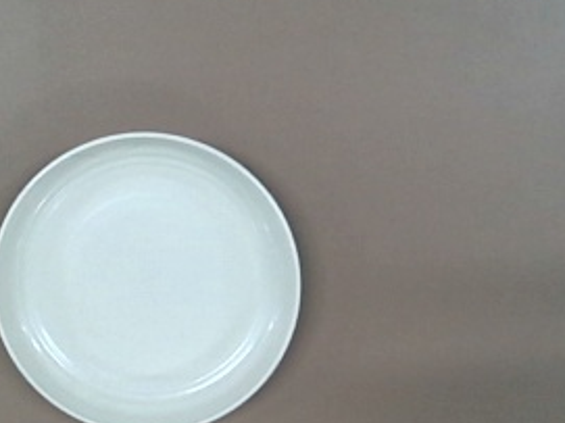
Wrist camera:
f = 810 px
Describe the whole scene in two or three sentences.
A pale, glossy round plate sits on a plain grey-brown surface, seen from above. It is empty and lies toward the lower left of the view. The rest of the surface is bare.
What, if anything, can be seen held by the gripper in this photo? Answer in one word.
Nothing
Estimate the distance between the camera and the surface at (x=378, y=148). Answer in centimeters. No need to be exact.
54 centimetres.
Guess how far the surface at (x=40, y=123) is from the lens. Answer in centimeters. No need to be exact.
52 centimetres.
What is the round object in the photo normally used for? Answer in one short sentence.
It is normally used for serving food.
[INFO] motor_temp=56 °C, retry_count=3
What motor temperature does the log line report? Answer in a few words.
56 °C
